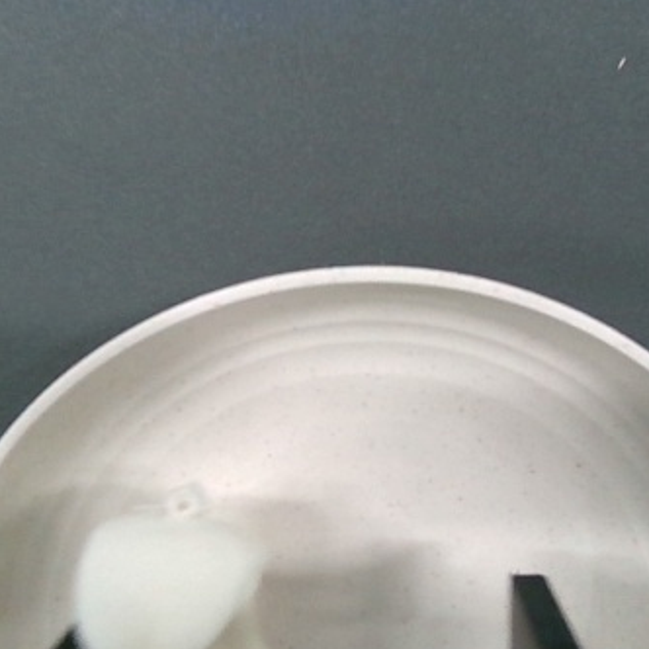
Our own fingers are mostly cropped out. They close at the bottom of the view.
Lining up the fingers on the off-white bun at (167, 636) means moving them one inch left and zero inches up.
